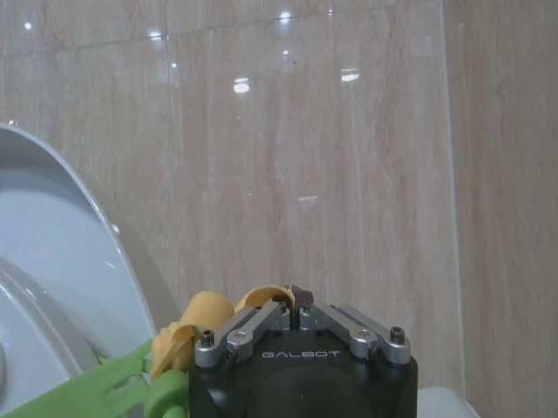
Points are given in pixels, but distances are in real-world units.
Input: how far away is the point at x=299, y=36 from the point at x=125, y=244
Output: 42.5 centimetres.
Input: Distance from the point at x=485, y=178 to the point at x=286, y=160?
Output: 30.3 centimetres.
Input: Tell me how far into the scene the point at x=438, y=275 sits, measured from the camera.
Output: 48.7 centimetres.
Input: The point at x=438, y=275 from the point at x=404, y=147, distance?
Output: 17.7 centimetres.
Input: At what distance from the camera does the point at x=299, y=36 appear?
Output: 49.2 centimetres.
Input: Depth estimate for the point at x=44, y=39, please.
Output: 51.7 centimetres.
